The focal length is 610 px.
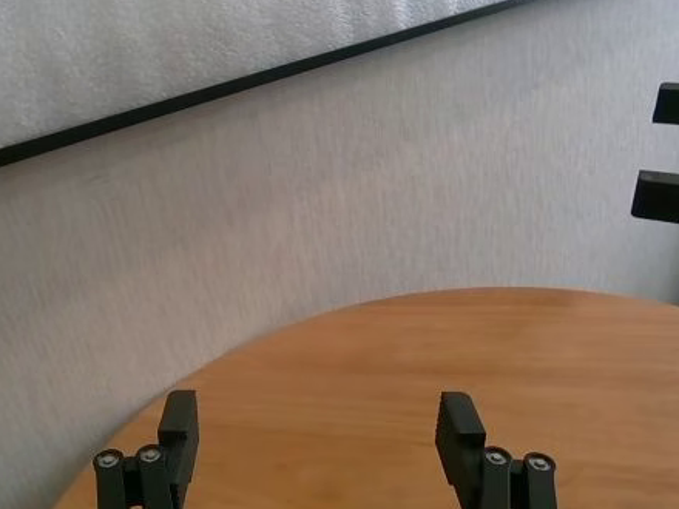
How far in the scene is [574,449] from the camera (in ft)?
1.353

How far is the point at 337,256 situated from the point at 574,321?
0.813 feet

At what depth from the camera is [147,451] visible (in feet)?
0.484

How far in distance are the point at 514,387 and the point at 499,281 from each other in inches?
18.51

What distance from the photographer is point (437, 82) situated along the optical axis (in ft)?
2.415

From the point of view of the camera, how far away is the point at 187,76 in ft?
1.555

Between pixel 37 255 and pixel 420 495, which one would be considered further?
pixel 37 255

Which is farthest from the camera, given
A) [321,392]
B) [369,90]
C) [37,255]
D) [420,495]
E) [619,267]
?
[619,267]

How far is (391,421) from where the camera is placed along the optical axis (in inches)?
18.22

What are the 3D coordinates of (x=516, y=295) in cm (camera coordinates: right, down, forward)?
(16.9, 3.9, 60.3)

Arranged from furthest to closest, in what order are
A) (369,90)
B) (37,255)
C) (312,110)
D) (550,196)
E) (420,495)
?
(550,196) > (369,90) > (312,110) > (37,255) > (420,495)

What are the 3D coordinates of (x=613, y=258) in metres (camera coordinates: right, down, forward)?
(0.532, 0.008, 1.236)

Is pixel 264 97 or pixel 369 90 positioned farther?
pixel 369 90

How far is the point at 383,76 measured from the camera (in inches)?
26.29

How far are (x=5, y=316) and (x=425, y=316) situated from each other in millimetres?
368

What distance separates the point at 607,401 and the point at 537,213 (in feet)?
1.855

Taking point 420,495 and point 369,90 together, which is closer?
point 420,495

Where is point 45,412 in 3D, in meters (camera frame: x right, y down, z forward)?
(-0.236, 0.127, 0.463)

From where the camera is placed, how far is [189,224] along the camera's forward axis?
0.527 meters

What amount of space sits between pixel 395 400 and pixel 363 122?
12.28 inches

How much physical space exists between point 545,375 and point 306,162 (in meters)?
0.297

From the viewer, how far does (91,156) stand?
451 mm

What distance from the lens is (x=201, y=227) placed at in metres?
0.537
